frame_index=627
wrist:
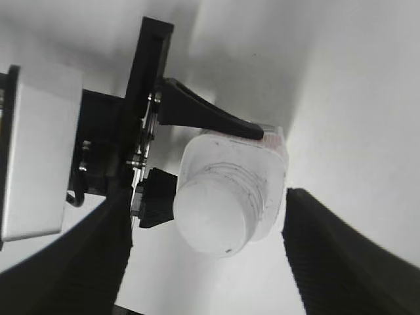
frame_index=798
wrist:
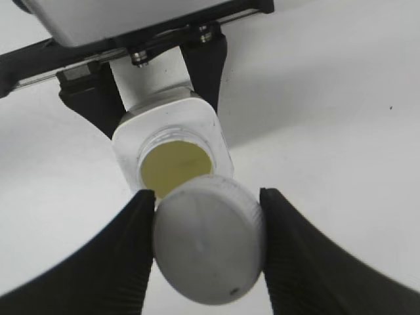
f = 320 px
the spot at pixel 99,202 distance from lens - 27.5 centimetres
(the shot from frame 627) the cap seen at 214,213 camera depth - 14.6 centimetres
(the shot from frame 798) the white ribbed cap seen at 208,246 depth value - 10.3 centimetres
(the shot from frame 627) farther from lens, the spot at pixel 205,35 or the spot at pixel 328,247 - the spot at pixel 205,35
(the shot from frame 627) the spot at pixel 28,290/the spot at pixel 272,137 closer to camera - the spot at pixel 28,290
